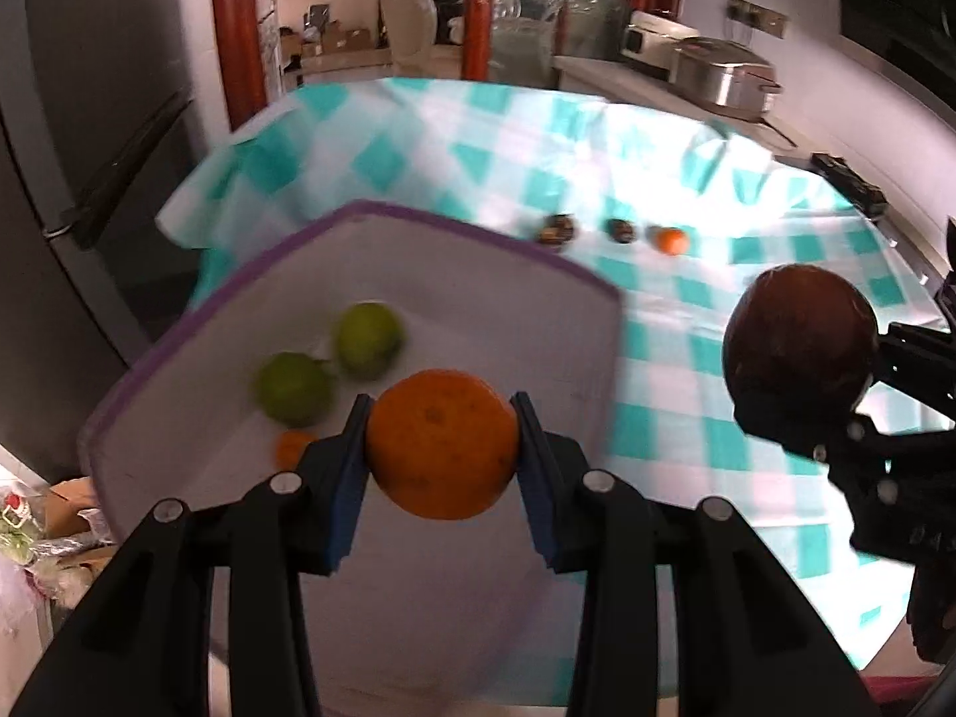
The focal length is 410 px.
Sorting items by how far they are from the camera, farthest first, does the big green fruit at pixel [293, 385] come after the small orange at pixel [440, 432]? No.
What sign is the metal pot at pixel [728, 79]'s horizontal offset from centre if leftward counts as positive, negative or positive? Negative.
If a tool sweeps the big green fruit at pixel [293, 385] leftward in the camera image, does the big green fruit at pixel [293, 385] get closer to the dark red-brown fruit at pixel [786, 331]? No.
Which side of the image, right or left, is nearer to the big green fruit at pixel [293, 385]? Left.
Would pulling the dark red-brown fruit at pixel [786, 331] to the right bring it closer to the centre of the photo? No.
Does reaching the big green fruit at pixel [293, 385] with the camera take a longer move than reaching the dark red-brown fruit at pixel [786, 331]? Yes.
